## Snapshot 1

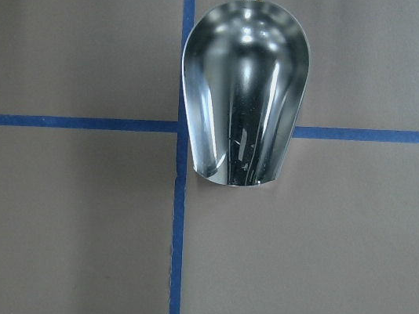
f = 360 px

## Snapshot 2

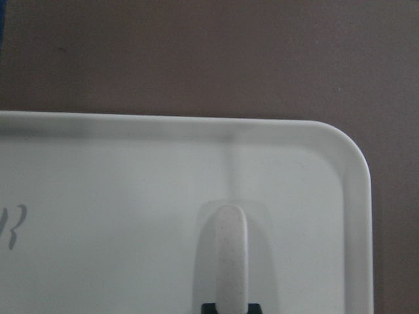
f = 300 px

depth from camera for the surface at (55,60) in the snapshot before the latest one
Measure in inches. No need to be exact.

The z-distance from the camera to the surface at (55,60) in the snapshot before the latest one is 13 inches.

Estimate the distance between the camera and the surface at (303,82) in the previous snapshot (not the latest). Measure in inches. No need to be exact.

The distance from the camera to the surface at (303,82) in the previous snapshot (not the latest) comes out to 11 inches.

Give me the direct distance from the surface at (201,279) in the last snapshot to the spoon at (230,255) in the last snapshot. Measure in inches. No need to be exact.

Measured in 3D, the distance from the surface at (201,279) in the last snapshot to the spoon at (230,255) in the last snapshot is 1 inch.

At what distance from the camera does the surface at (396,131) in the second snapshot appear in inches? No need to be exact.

Looking through the camera, the surface at (396,131) in the second snapshot is about 7 inches away.

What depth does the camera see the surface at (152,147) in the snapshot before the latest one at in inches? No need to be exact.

From where the picture was taken, the surface at (152,147) in the snapshot before the latest one is about 13 inches away.

